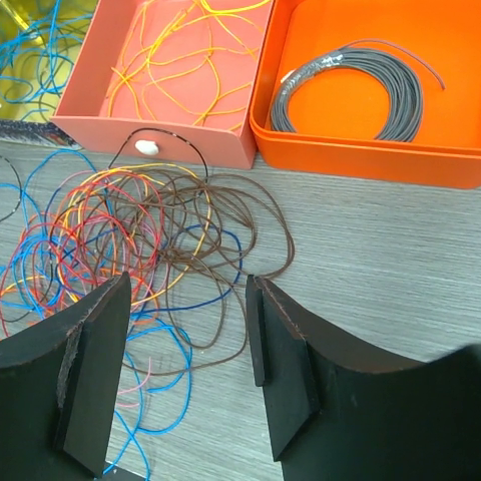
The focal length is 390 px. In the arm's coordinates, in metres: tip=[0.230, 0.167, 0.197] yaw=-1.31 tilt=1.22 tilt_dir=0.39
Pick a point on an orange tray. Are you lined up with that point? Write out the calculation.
Orange tray: at (469, 127)
Where the gripper would land if it went straight down: (267, 331)
Error right in the picture ≈ 0.166 m
Error up in the picture ≈ 0.151 m
Picture right, in the arm's axes = (cos(yaw), sin(yaw)) = (cos(-1.31), sin(-1.31)) = (0.258, -0.966)
Picture up, in the arm's axes = (-sin(yaw), cos(yaw)) = (0.966, 0.258)
Move = error right × picture right + error up × picture up = 0.166 × (0.258, -0.966) + 0.151 × (0.966, 0.258) = (0.189, -0.121) m
Target = tip + move = (0.230, 0.167) + (0.189, -0.121) = (0.419, 0.046) m
Length of the move = √(0.189² + (-0.121)²) = 0.224 m
Lined up (within 0.02 m)? 0.224 ≥ 0.02, so no
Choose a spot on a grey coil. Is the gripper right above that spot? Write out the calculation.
Grey coil: at (402, 84)
Where the gripper would land if it went straight down: (267, 331)
Error right in the picture ≈ 0.123 m
Error up in the picture ≈ 0.195 m
Picture right, in the arm's axes = (cos(yaw), sin(yaw)) = (cos(-1.31), sin(-1.31)) = (0.258, -0.966)
Picture up, in the arm's axes = (-sin(yaw), cos(yaw)) = (0.966, 0.258)
Move = error right × picture right + error up × picture up = 0.123 × (0.258, -0.966) + 0.195 × (0.966, 0.258) = (0.220, -0.069) m
Target = tip + move = (0.230, 0.167) + (0.220, -0.069) = (0.450, 0.098) m
Length of the move = √(0.220² + (-0.069)²) = 0.231 m
Lined up (within 0.02 m)? 0.231 ≥ 0.02, so no
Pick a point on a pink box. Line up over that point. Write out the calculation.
Pink box: at (212, 49)
Where the gripper would land if it went straight down: (267, 331)
Error right in the picture ≈ -0.040 m
Error up in the picture ≈ 0.283 m
Picture right, in the arm's axes = (cos(yaw), sin(yaw)) = (cos(-1.31), sin(-1.31)) = (0.258, -0.966)
Picture up, in the arm's axes = (-sin(yaw), cos(yaw)) = (0.966, 0.258)
Move = error right × picture right + error up × picture up = -0.040 × (0.258, -0.966) + 0.283 × (0.966, 0.258) = (0.263, 0.112) m
Target = tip + move = (0.230, 0.167) + (0.263, 0.112) = (0.493, 0.279) m
Length of the move = √(0.263² + 0.112²) = 0.286 m
Lined up before the move (within 0.02 m)? 0.286 ≥ 0.02, so no
